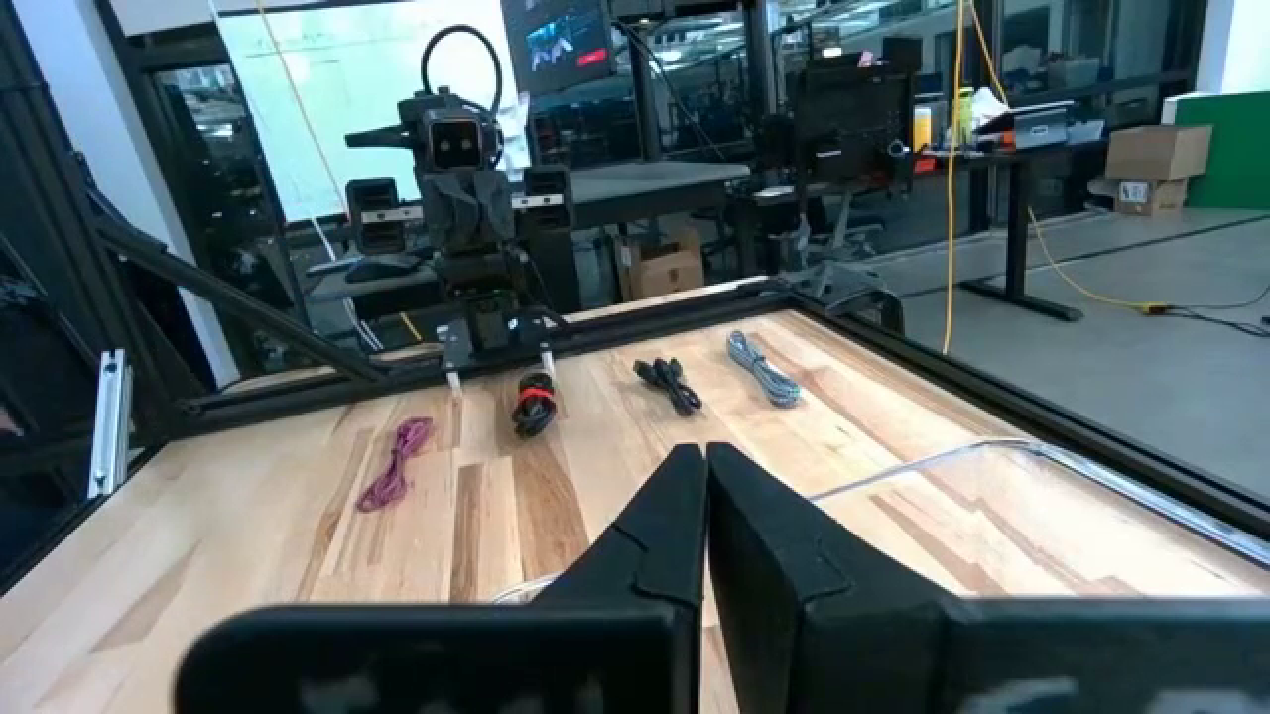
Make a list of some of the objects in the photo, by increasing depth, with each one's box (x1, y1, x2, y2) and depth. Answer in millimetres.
1. gray cable bundle: [728, 331, 800, 409]; 557 mm
2. black cable bundle: [512, 373, 558, 438]; 564 mm
3. purple cable bundle: [357, 416, 433, 514]; 589 mm
4. black cable bundle: [633, 359, 702, 416]; 612 mm
5. black desk: [310, 161, 750, 319]; 1103 mm
6. yellow bottle: [911, 107, 933, 151]; 2476 mm
7. monitor: [218, 0, 530, 222]; 2668 mm
8. black desk: [956, 139, 1107, 321]; 2748 mm
9. cardboard box: [617, 228, 704, 301]; 3335 mm
10. cardboard box: [1105, 127, 1212, 182]; 3946 mm
11. cardboard box: [1115, 178, 1189, 216]; 4016 mm

